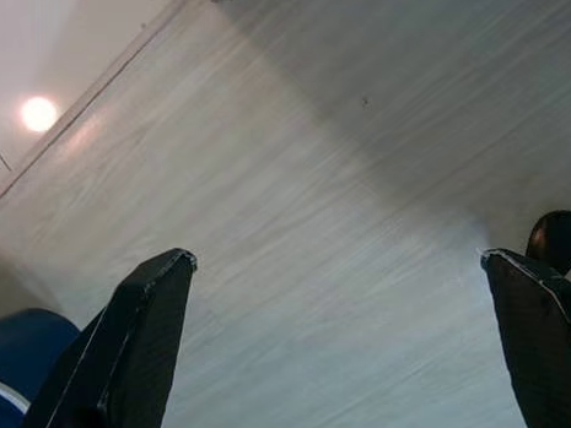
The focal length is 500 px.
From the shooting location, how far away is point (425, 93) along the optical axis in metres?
0.563

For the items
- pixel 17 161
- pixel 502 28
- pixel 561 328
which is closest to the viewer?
pixel 561 328

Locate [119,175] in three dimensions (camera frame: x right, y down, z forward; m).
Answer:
(-0.232, -0.054, 0.707)

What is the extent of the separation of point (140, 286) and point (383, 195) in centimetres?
52.8

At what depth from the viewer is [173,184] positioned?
2.235 feet

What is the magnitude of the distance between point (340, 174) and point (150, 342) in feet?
1.753

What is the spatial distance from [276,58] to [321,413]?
45.7cm

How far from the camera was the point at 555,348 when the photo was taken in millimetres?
81

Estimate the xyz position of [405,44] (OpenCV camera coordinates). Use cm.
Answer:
(13.8, -19.5, 56.1)

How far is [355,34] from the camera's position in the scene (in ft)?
1.891

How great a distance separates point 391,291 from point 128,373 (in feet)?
1.835

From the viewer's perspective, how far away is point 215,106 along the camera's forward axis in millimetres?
640

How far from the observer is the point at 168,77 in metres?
0.657

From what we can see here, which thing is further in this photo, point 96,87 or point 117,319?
point 96,87

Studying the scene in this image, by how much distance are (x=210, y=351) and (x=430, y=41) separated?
491 mm

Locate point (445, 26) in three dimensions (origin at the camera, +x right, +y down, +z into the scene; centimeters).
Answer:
(18.0, -21.3, 54.7)

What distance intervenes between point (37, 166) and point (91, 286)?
19.5 cm

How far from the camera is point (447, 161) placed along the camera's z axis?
0.567 m

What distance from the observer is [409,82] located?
1.856 feet

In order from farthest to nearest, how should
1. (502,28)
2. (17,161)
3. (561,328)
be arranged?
(17,161) > (502,28) > (561,328)

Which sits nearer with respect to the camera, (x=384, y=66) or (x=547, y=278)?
(x=547, y=278)

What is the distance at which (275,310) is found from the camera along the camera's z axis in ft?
2.177

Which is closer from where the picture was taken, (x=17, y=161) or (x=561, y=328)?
(x=561, y=328)
